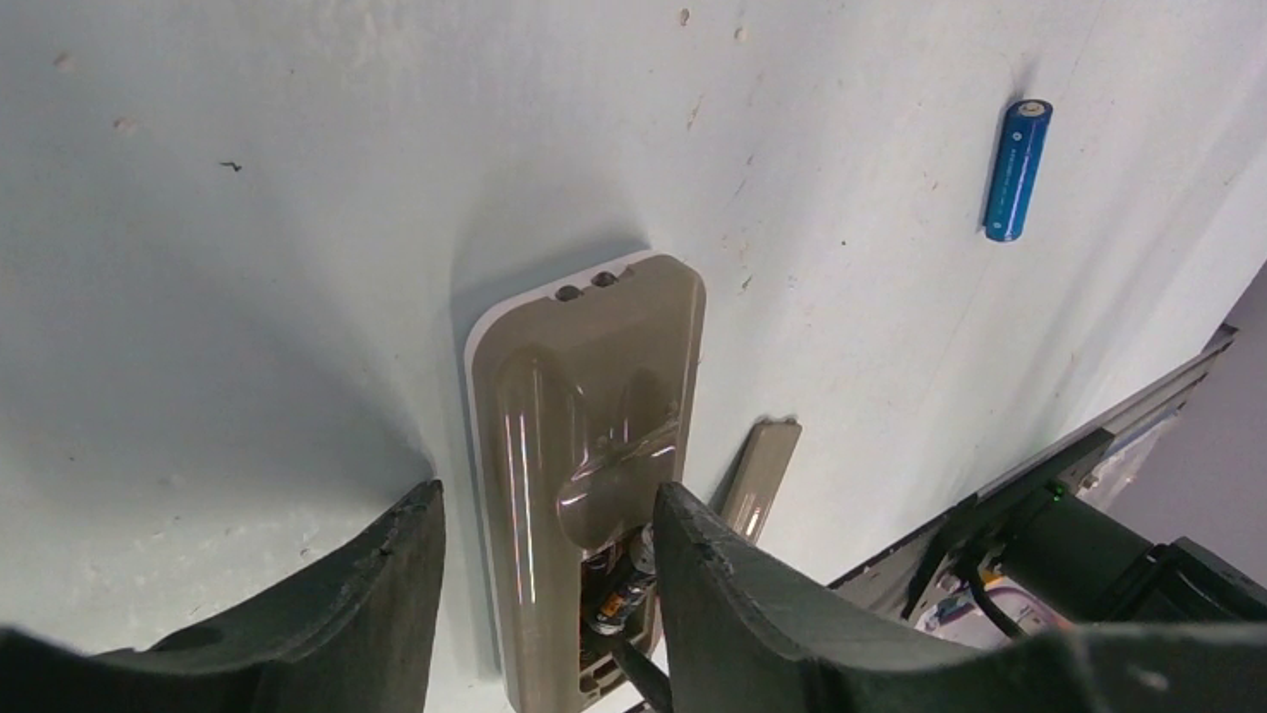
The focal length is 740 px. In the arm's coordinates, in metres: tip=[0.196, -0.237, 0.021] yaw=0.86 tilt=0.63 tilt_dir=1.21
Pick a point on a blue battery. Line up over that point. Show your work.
Blue battery: pixel (1027, 115)
Going straight down, the gripper lands at: (548, 497)
Gap right in the image ≈ 0.163 m
Gap up in the image ≈ 0.047 m
Image right, in the arm's axes = (cos(yaw), sin(yaw)) = (cos(0.86), sin(0.86)) = (0.652, 0.758)
Image up, in the arm's axes = (-sin(yaw), cos(yaw)) = (-0.758, 0.652)
Move = gap right · image right + gap up · image up = 0.163 · (0.652, 0.758) + 0.047 · (-0.758, 0.652) = (0.071, 0.154) m
New position = tip + move = (0.196, -0.237) + (0.071, 0.154) = (0.267, -0.083) m
Distance to move = √(0.071² + 0.154²) = 0.170 m
Lined up before the move (within 0.02 m)? 0.170 ≥ 0.02, so no
